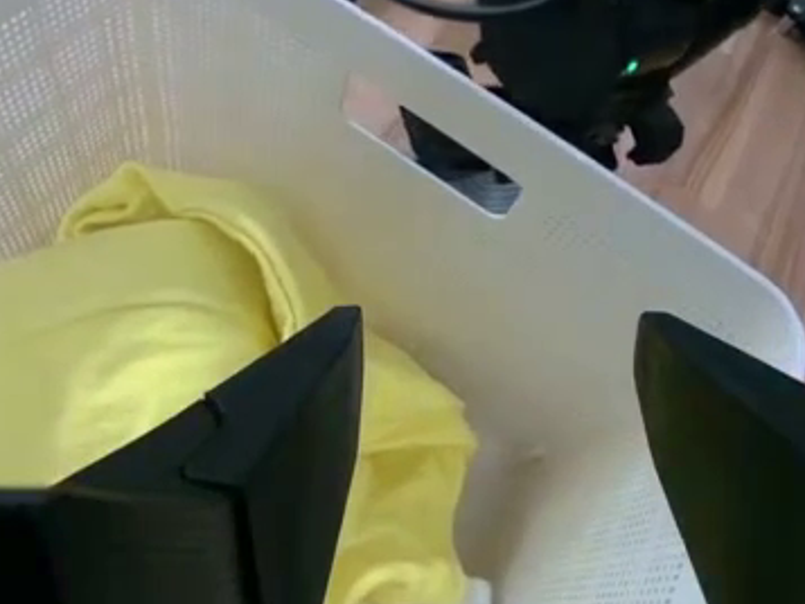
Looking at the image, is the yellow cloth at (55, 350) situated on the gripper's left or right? Left
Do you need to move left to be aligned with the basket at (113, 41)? Yes
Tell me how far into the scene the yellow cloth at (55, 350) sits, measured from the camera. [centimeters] Approx. 25.2 cm
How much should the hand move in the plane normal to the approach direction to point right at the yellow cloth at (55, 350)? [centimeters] 14.4 cm to the left; 7.1 cm down
